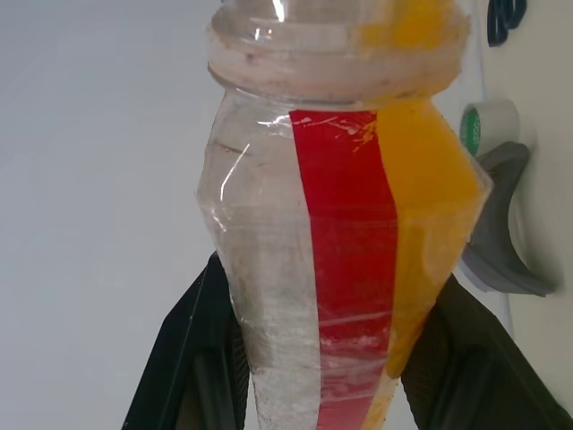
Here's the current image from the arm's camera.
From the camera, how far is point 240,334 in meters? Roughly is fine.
0.07 m
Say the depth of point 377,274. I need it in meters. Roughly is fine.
0.06 m
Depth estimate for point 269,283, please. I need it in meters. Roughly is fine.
0.06 m
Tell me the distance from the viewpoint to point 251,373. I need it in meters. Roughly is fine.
0.08 m
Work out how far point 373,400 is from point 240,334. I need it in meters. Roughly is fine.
0.04 m
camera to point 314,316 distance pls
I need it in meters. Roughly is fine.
0.06 m
